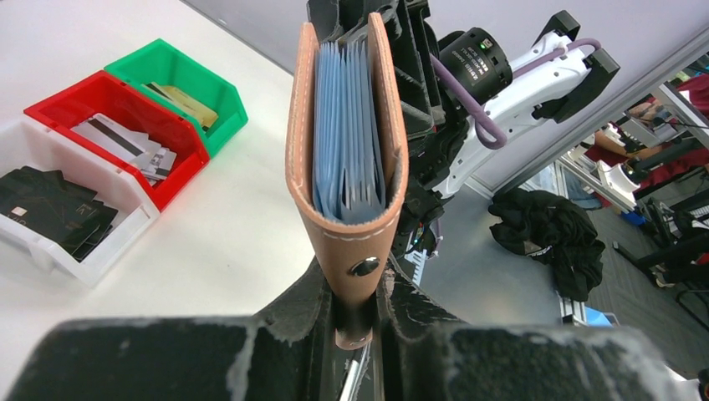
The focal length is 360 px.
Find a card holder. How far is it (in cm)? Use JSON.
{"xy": [353, 240], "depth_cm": 6.9}
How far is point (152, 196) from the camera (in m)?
0.464
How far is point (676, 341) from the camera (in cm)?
276.7
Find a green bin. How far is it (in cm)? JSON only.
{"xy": [158, 64], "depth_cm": 58.6}
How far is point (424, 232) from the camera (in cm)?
72.9
